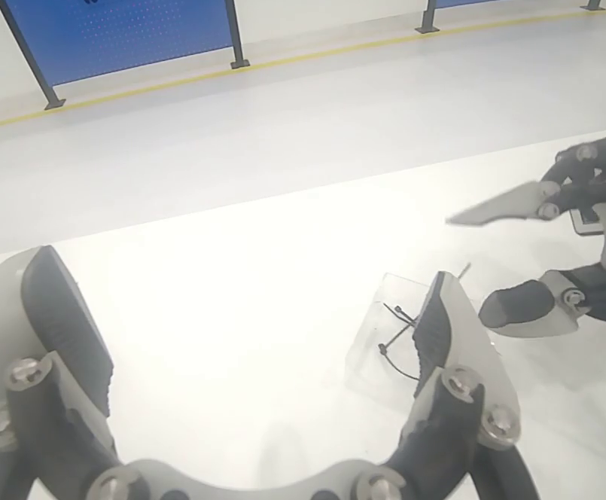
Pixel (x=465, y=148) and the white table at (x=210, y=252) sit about 1.65 m from each other.
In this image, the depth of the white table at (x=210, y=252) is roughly 0.41 m.
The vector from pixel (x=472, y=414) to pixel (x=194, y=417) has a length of 0.26 m.
